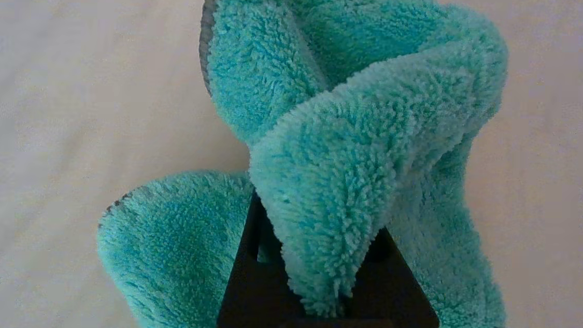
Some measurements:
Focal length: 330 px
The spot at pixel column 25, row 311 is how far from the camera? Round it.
13 cm
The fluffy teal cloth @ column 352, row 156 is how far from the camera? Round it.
8 cm
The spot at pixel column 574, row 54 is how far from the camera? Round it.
22 cm
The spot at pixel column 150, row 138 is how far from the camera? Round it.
15 cm
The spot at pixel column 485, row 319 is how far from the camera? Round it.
12 cm
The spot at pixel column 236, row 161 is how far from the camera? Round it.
15 cm
